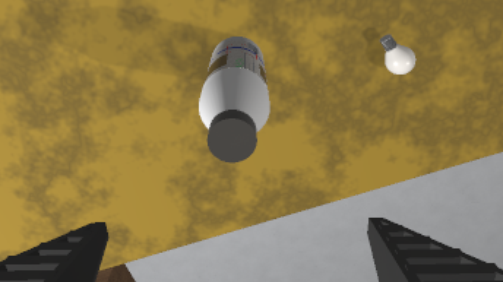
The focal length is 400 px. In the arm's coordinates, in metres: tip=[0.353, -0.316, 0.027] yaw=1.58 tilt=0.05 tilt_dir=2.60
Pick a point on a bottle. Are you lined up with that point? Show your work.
Bottle: at (234, 98)
Going straight down, the gripper lands at: (240, 124)
Gap right in the image ~ -0.004 m
Gap up in the image ~ 0.005 m
Image right, in the arm's axes = (cos(yaw), sin(yaw)) = (cos(1.58), sin(1.58)) = (-0.009, 1.000)
Image up, in the arm's axes = (-sin(yaw), cos(yaw)) = (-1.000, -0.009)
Move = gap right * image right + gap up * image up = -0.004 * (-0.009, 1.000) + 0.005 * (-1.000, -0.009) = (-0.005, -0.004) m
Target = tip + move = (0.353, -0.316) + (-0.005, -0.004) = (0.348, -0.320) m
Length of the move = sqrt((-0.005)**2 + (-0.004)**2) = 0.006 m
Lined up (within 0.02 m)? 0.006 < 0.02, so yes
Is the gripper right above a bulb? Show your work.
Bulb: at (398, 56)
Going straight down, the gripper lands at: (240, 124)
Gap right in the image ~ 0.144 m
Gap up in the image ~ -0.003 m
Image right, in the arm's axes = (cos(yaw), sin(yaw)) = (cos(1.58), sin(1.58)) = (-0.009, 1.000)
Image up, in the arm's axes = (-sin(yaw), cos(yaw)) = (-1.000, -0.009)
Move = gap right * image right + gap up * image up = 0.144 * (-0.009, 1.000) + (-0.003) * (-1.000, -0.009) = (0.002, 0.144) m
Target = tip + move = (0.353, -0.316) + (0.002, 0.144) = (0.355, -0.172) m
Length of the move = sqrt(0.002**2 + 0.144**2) = 0.144 m
Lined up (within 0.02 m)? 0.144 >= 0.02, so no
